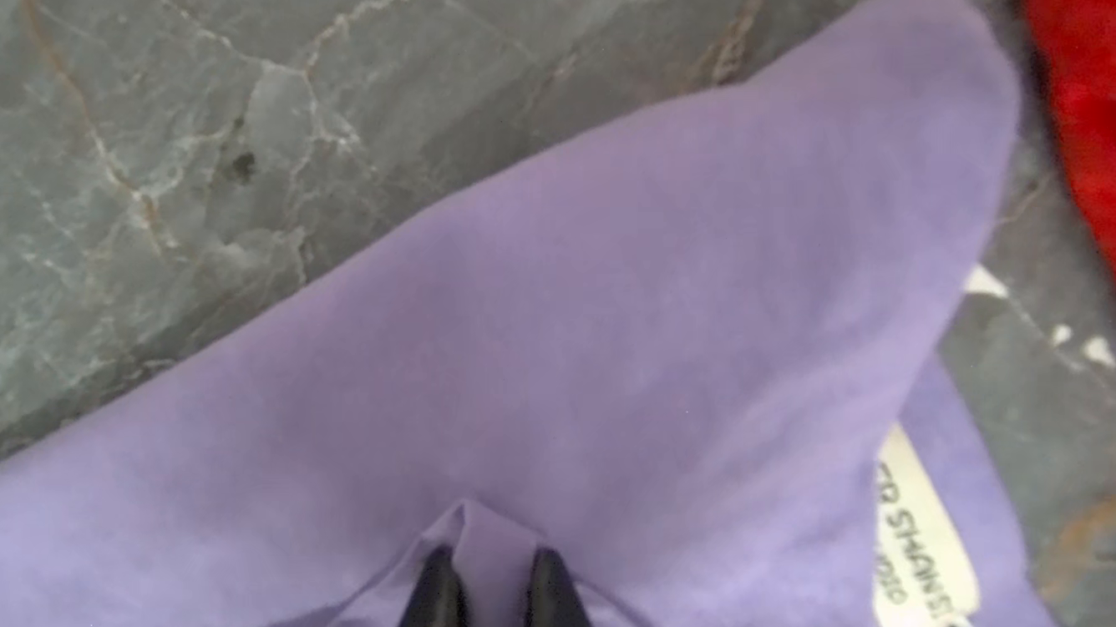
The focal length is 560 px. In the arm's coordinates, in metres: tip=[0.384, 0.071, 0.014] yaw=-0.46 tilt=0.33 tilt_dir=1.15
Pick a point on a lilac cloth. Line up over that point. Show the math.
Lilac cloth: pixel (120, 617)
Where the gripper would land: (489, 575)
Gap right in the picture ≈ -0.061 m
Gap up in the picture ≈ -0.006 m
Picture right, in the arm's axes = (cos(yaw), sin(yaw)) = (cos(-0.46), sin(-0.46)) = (0.896, -0.444)
Picture up, in the arm's axes = (-sin(yaw), cos(yaw)) = (0.444, 0.896)
Move = gap right × picture right + gap up × picture up = -0.061 × (0.896, -0.444) + (-0.006) × (0.444, 0.896) = (-0.057, 0.022) m
Target = tip + move = (0.384, 0.071) + (-0.057, 0.022) = (0.327, 0.093) m
Length of the move = √((-0.057)² + 0.022²) = 0.061 m
Lined up before moving (within 0.02 m)? 0.061 ≥ 0.02, so no
